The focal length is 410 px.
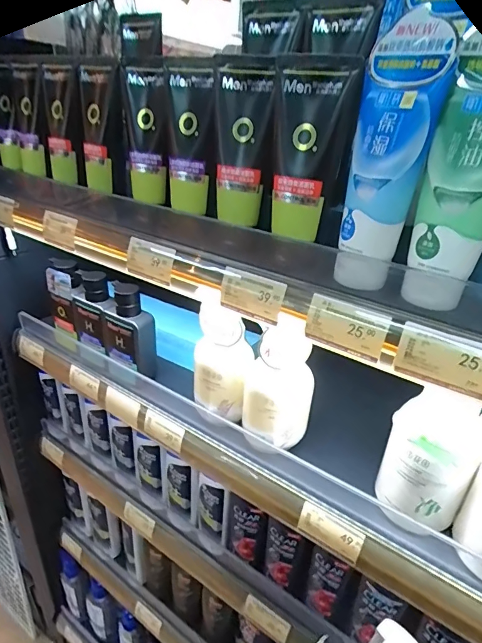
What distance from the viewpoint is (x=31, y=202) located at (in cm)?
54.4

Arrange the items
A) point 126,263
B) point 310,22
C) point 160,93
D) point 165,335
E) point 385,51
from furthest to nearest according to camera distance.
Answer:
1. point 165,335
2. point 126,263
3. point 160,93
4. point 310,22
5. point 385,51

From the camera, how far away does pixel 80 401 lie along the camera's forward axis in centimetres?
66.9

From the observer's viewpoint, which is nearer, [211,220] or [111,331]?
[211,220]

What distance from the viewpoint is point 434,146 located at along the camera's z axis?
28.1cm

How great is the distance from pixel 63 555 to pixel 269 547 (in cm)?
62.0

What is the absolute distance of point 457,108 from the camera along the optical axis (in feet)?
0.877

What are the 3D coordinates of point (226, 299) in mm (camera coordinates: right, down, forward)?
(-13, -21, 385)

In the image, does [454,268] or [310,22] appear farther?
[310,22]

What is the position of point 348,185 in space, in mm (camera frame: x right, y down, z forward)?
(84, -107, 323)

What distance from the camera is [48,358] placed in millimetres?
657

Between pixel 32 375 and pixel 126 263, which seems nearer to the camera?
pixel 126 263

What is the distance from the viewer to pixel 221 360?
459mm

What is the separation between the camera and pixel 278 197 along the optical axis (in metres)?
0.350

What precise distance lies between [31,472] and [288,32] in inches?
33.87

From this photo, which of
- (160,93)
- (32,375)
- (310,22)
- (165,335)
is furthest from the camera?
(32,375)

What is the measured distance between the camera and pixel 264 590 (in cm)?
55.6

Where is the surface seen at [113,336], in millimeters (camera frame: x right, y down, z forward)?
(-170, 21, 552)

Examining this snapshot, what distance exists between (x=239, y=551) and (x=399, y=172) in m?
0.513

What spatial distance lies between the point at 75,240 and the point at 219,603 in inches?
23.45

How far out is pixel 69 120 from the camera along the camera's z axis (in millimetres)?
489

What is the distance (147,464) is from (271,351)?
1.065 feet

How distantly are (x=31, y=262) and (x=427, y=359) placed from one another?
23.19 inches
